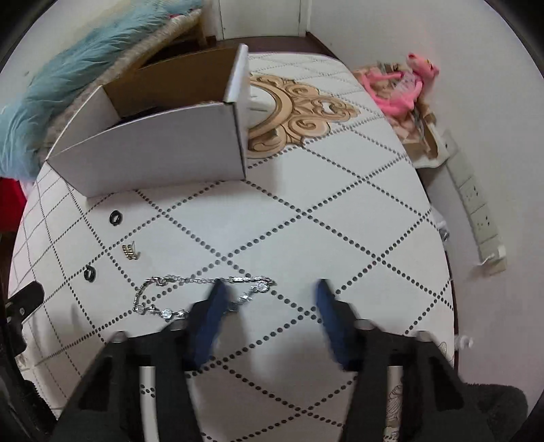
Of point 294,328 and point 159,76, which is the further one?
point 159,76

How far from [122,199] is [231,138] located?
117 mm

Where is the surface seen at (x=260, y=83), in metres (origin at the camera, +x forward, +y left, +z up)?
(0.220, 0.012, 0.189)

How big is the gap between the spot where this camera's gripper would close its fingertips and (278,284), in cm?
0.7

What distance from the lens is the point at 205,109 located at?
0.315ft

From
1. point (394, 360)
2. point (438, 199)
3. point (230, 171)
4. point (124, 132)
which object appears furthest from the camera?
point (438, 199)

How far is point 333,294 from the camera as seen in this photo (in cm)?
10.0

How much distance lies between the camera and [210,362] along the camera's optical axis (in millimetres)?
105

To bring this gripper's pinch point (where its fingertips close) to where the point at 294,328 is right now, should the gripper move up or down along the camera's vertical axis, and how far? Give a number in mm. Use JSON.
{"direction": "down", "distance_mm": 22}

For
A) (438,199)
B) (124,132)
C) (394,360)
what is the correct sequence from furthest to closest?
(438,199) > (124,132) > (394,360)

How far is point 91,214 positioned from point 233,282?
157mm

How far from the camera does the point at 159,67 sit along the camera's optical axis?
14.6cm

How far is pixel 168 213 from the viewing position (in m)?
0.15

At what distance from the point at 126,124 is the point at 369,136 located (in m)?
0.21

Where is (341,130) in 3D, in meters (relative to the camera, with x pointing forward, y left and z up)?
(0.181, -0.070, 0.099)

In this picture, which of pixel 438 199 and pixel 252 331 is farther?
pixel 438 199

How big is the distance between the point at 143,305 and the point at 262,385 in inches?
3.65

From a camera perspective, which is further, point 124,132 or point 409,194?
point 409,194

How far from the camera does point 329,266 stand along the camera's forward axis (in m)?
0.13

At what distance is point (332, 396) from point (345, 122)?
0.779ft

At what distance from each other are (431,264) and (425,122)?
2.104 feet

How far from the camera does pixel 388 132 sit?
0.608 feet

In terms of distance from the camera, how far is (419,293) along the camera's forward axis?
0.392 feet

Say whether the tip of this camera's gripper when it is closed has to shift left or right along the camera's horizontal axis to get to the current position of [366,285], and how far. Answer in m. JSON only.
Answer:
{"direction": "right", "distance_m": 0.061}

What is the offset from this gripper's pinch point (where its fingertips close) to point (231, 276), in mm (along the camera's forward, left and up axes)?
(-2, 26, 8)

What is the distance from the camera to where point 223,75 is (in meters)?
0.17

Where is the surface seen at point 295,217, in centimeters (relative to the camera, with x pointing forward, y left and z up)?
(14.4, -1.7, 1.0)
